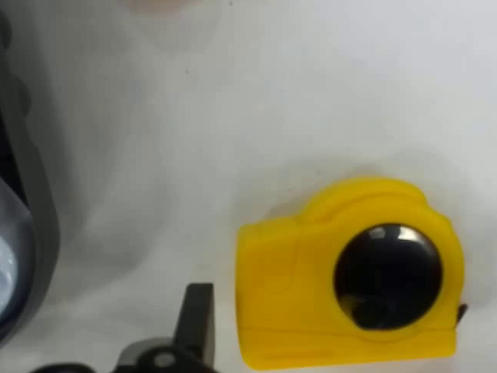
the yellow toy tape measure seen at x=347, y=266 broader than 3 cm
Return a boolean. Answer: true
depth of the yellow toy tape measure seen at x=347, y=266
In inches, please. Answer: 5.8
